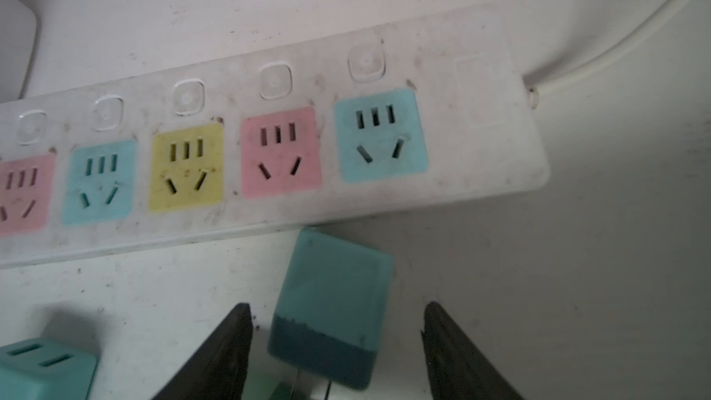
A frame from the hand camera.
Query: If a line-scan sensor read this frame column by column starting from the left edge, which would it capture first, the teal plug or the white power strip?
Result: The teal plug
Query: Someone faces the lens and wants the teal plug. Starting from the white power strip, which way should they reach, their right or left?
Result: Right
